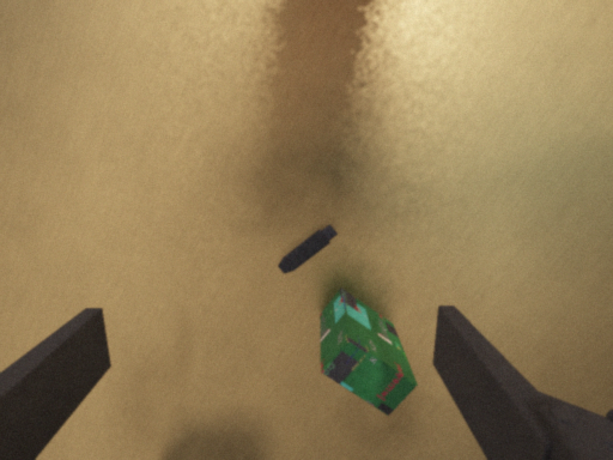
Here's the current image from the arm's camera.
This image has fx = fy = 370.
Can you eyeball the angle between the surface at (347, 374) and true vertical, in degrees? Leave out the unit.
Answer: 90
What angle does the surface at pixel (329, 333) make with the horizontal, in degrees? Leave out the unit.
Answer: 90
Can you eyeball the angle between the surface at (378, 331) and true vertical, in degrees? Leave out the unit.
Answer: 0
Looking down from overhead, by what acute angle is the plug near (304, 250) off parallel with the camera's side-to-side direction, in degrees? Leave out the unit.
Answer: 39
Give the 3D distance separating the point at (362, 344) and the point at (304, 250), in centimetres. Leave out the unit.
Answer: 6.9
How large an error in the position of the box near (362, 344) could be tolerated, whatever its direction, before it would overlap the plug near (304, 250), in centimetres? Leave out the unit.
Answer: 2.9
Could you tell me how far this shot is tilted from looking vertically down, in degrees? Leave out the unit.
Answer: 14
